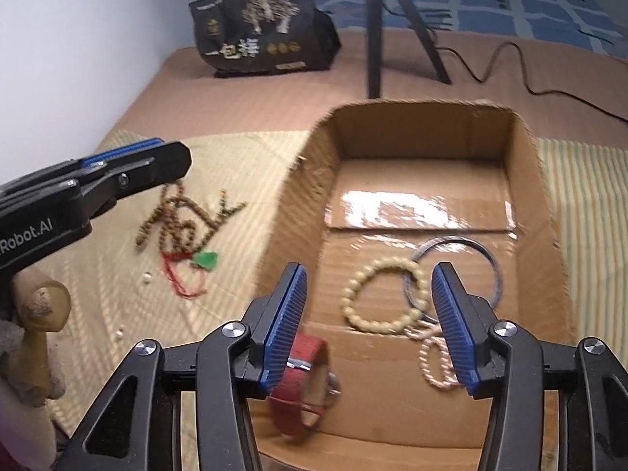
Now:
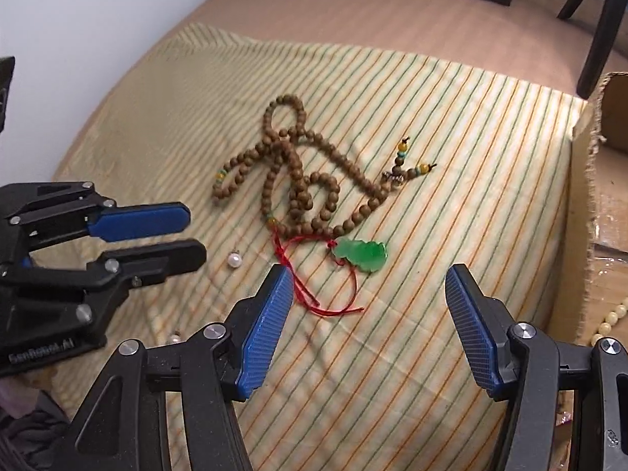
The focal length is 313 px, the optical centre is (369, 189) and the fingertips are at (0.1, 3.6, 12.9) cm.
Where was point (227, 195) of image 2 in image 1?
[142, 242]
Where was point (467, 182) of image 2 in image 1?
[264, 208]
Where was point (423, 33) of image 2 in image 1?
[258, 112]
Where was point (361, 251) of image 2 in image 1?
[204, 259]
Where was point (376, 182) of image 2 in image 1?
[215, 219]
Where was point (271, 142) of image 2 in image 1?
[164, 208]
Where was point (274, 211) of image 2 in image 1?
[166, 246]
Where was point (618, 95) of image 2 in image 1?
[352, 120]
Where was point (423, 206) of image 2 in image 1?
[238, 227]
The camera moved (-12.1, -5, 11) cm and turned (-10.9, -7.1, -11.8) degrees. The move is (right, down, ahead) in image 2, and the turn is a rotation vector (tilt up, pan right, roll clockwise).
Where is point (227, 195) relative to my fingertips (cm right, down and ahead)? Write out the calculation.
Match in image 1: (142, 242)
Lens distortion: large, but it mostly cancels out here
With the camera's turn undone = (142, 242) rotated by (10.9, 7.1, 11.8) degrees = (197, 141)
Parallax in y = 141 - 195 = -54 px
Pixels from centre = 141 - 189 = -48 px
Depth = (focal length · move down - pixels from centre · move ahead) / parallax = (313 · (-5) - (-48) · 11) / (-54) = (-1565 - (-528)) / (-54) = -1037 / (-54) = 19.2 cm
Right of the camera ≈ -9.4 cm
Down from the camera ≈ 0.4 cm
Offset = (right, down, depth) - fingertips = (-9.4, 0.4, 19.2) - (0.1, 3.6, 12.9) = (-9.5, -3.2, 6.3) cm
Would closing now pinch that exact spot? no
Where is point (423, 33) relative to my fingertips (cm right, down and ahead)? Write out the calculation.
Match in image 1: (258, 112)
Lens distortion: too large to triangulate
Estimated depth ≈ 26.4 cm
Right of the camera ≈ 5.1 cm
Down from the camera ≈ -14.6 cm
Offset = (right, down, depth) - fingertips = (5.1, -14.6, 26.4) - (0.1, 3.6, 12.9) = (5.0, -18.2, 13.5) cm
Would closing now pinch that exact spot? no
